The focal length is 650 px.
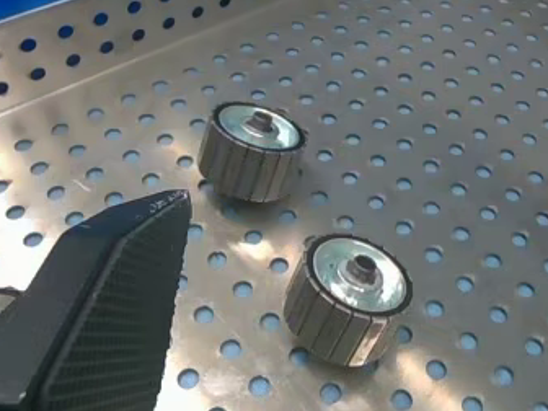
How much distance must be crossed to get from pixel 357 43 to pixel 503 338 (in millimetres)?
172

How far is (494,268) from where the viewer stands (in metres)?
0.24

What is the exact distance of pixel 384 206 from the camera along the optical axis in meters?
0.26

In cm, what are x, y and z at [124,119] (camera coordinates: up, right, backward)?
(3.8, -6.5, -28.6)

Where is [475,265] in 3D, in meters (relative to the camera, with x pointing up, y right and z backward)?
(-0.023, 0.077, -0.243)

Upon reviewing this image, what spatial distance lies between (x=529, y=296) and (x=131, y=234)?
0.19 metres

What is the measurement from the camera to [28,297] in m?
0.07

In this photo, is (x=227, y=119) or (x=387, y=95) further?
(x=387, y=95)

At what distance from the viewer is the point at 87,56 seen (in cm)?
29.4

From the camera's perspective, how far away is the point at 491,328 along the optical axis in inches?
8.89

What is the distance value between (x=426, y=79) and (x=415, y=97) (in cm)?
1.6

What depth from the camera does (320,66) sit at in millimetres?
314

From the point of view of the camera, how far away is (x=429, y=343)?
222 millimetres

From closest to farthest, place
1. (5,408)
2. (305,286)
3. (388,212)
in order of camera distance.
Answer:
(5,408) → (305,286) → (388,212)

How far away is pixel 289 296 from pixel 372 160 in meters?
0.09

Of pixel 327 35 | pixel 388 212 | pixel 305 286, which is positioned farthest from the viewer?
pixel 327 35

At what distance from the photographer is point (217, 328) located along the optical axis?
223 mm

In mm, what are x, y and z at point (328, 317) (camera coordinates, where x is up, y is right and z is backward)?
(-33, 17, -195)

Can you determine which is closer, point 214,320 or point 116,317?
point 116,317

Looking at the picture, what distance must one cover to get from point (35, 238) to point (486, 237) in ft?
0.56

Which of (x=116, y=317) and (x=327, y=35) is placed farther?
(x=327, y=35)

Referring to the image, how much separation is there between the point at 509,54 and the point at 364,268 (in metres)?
0.19

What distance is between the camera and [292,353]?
0.22 meters
